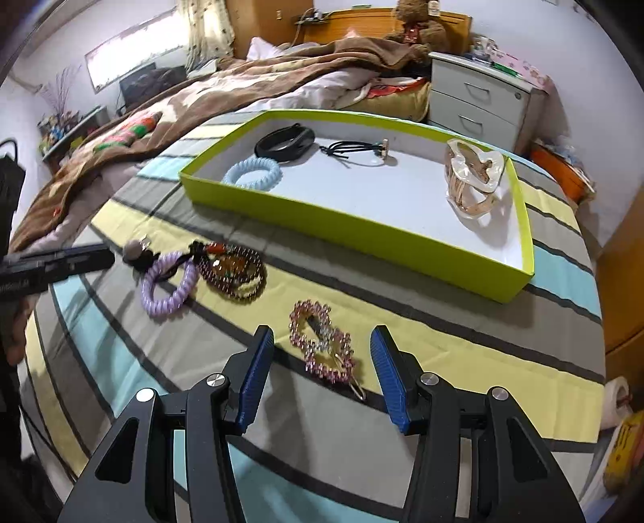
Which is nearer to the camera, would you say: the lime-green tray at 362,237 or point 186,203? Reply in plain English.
The nearer one is the lime-green tray at 362,237.
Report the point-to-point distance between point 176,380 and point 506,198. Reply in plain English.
About 11.1 inches.
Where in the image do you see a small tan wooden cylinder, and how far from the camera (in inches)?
I can't find the small tan wooden cylinder in this picture.
